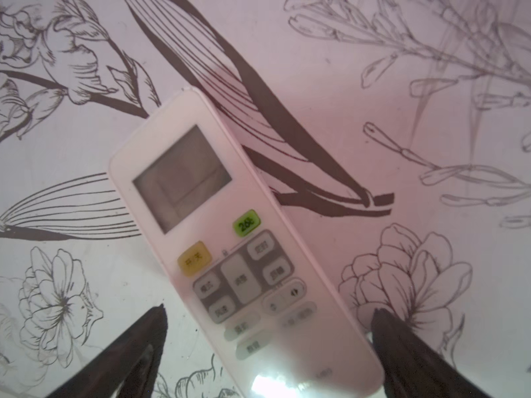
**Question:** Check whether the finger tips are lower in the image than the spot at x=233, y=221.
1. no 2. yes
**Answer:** 2. yes

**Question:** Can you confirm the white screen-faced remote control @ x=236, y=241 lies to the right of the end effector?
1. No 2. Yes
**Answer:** 1. No

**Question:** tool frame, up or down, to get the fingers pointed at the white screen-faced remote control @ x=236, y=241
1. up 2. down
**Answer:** 1. up

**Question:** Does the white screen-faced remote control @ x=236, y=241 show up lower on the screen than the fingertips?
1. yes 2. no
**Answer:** 2. no

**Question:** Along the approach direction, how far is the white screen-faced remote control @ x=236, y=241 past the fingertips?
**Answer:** 1.1 centimeters

